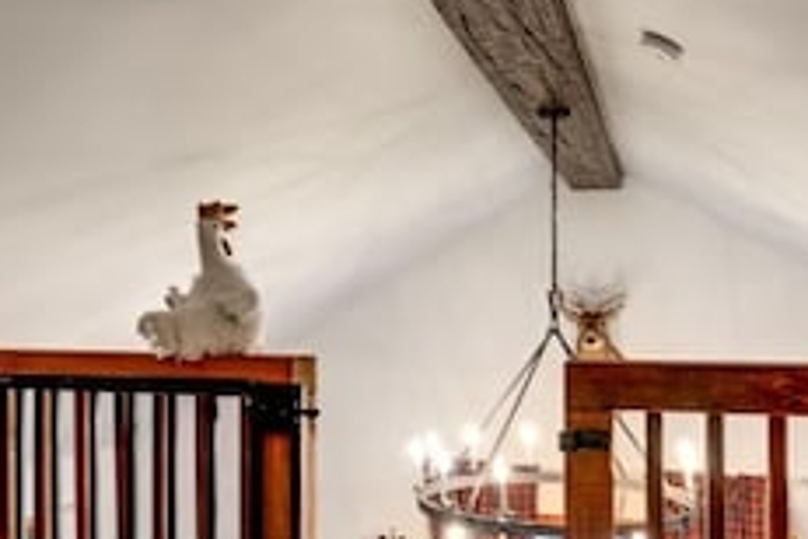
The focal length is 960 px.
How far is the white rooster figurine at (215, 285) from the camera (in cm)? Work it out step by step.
Endpoints: (200, 202), (200, 359)
True size: about 36.6 cm
Apparent size = 359 - 202 = 157 px
Distance = focal length * true size / apparent size = 960 * 36.6 / 157 = 223.8 cm
